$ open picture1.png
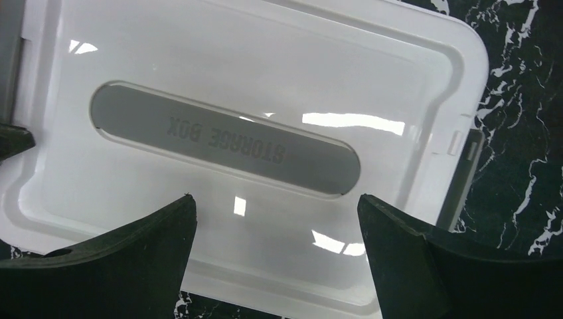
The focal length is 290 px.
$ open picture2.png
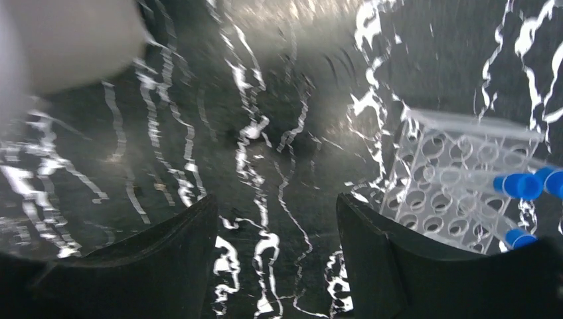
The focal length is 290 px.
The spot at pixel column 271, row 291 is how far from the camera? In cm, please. 27.2 centimetres.
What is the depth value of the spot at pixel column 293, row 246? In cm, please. 25.3 centimetres.
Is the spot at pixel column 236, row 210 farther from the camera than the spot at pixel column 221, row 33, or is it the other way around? The spot at pixel column 236, row 210.
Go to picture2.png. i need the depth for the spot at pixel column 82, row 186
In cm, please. 23.3 centimetres.
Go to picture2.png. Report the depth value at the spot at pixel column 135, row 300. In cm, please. 6.3 centimetres.
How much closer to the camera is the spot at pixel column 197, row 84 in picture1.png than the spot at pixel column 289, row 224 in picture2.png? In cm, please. 7.2 centimetres.
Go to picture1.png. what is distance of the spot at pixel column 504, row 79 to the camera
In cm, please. 31.9 centimetres.
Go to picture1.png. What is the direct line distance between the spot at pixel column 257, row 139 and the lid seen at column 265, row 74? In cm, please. 4.0 centimetres.
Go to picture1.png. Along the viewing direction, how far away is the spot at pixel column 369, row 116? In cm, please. 17.6 centimetres.
